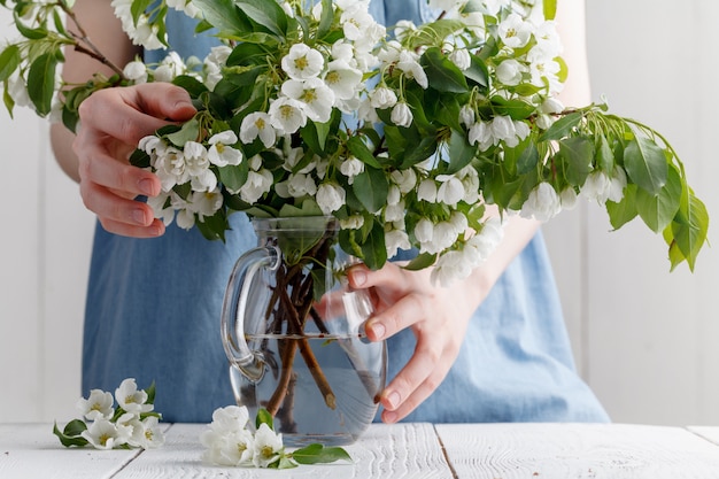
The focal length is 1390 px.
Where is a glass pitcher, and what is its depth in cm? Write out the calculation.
Pixel: (302, 334)
Opposite edges: (275, 219), (327, 445)
Apparent span = sqrt((327 - 275)**2 + (445 - 219)**2) = 232 px
Physical span ~ 16.8 cm
Depth = focal length * physical span / apparent span = 1390 * 16.8 / 232 = 100.7 cm
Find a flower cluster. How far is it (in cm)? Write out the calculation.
Pixel: (256, 443)
Opposite edges: (202, 433), (350, 460)
Apparent span = sqrt((350 - 202)**2 + (460 - 433)**2) = 150 px
Physical span ~ 10.6 cm
Depth = focal length * physical span / apparent span = 1390 * 10.6 / 150 = 98.2 cm
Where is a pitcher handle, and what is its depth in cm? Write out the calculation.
Pixel: (240, 308)
Opposite edges: (238, 369), (250, 249)
Apparent span = sqrt((250 - 238)**2 + (369 - 249)**2) = 121 px
Physical span ~ 8.7 cm
Depth = focal length * physical span / apparent span = 1390 * 8.7 / 121 = 99.9 cm
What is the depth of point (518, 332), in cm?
143.1
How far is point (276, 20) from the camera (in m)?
0.90
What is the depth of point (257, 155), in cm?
94.8
